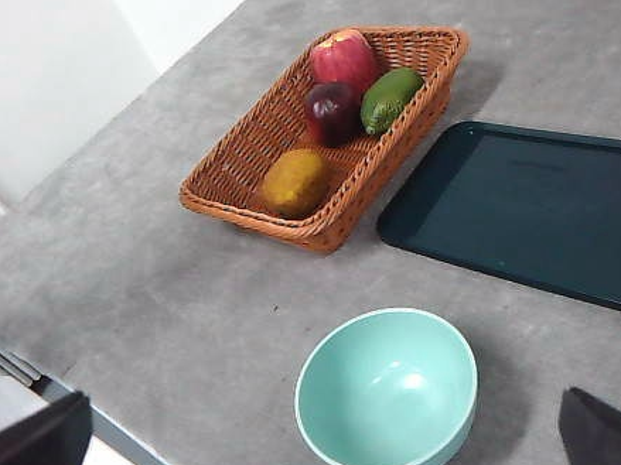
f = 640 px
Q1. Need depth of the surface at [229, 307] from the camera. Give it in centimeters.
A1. 58.4 cm

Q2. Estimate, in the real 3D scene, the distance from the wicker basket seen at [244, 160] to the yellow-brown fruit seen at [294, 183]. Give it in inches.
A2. 4.1 in

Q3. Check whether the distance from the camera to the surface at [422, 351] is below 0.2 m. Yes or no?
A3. No

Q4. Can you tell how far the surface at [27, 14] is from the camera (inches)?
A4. 55.2 in

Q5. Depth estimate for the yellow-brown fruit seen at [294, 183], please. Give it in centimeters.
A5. 59.2 cm

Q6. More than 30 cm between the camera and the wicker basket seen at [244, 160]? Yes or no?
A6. Yes

